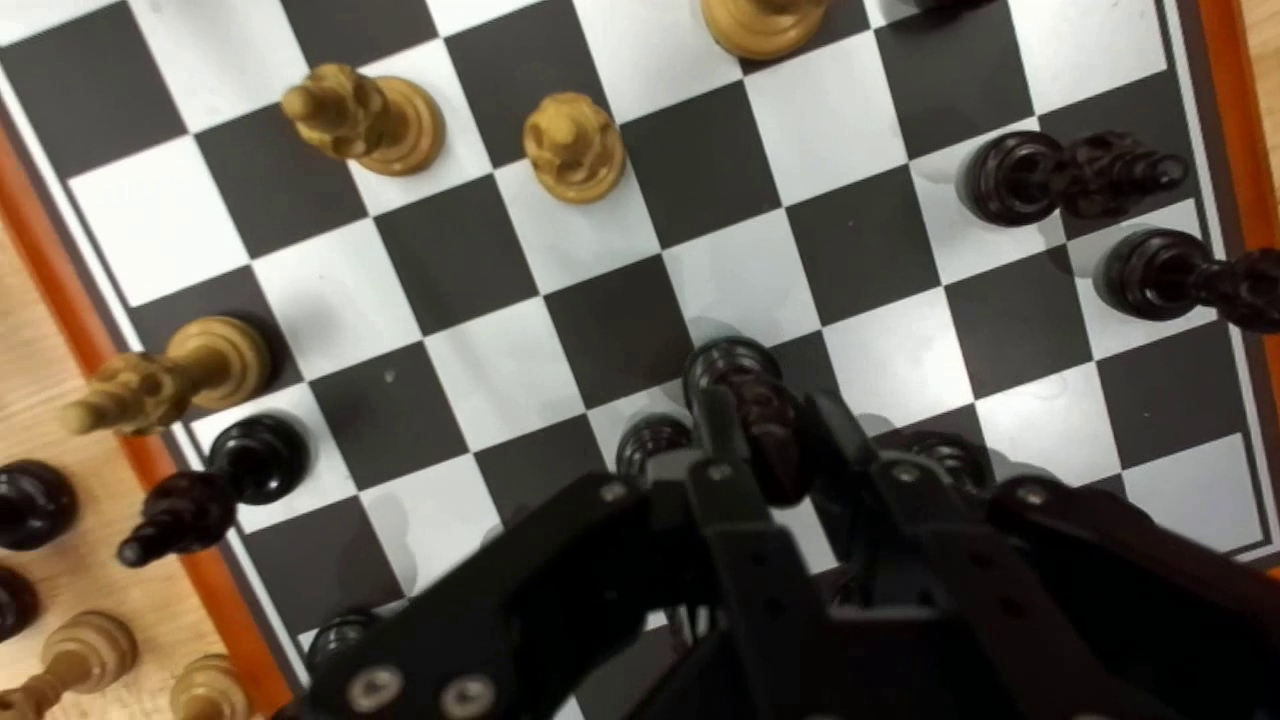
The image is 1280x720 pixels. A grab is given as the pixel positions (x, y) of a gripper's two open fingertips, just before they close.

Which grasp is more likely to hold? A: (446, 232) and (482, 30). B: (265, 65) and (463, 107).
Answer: B

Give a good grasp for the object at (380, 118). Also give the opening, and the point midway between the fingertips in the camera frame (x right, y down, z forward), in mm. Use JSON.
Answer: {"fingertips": [[357, 220], [368, 14]], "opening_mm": 49, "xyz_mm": [-68, -59, 180]}

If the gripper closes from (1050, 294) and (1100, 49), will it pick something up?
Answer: Yes

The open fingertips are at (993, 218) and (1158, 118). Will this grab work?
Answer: Yes

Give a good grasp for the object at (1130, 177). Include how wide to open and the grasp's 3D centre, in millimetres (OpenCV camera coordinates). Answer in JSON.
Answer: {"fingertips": [[1061, 98], [1095, 255]], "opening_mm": 41, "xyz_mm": [110, -46, 184]}

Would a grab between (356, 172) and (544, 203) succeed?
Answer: No

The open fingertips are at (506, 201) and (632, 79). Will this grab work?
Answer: Yes

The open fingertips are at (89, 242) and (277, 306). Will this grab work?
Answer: No

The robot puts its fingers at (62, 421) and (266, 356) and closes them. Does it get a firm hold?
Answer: Yes

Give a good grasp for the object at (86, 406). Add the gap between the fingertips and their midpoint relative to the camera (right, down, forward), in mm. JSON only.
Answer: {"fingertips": [[52, 342], [260, 424]], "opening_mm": 56, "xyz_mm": [-126, 6, 191]}

